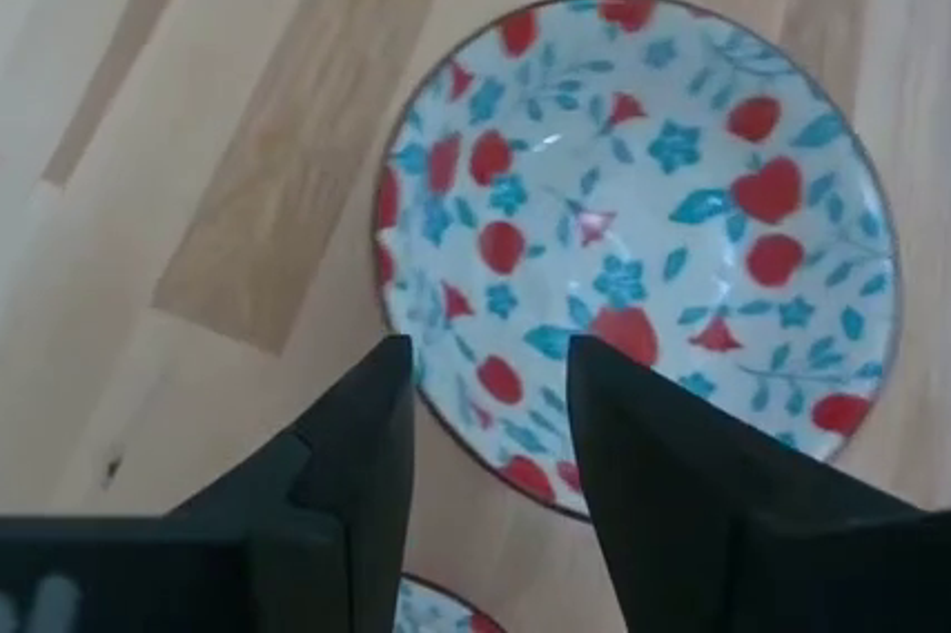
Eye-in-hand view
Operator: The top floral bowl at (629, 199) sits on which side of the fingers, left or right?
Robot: right
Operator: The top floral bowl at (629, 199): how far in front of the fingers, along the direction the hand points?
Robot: 10.1 cm
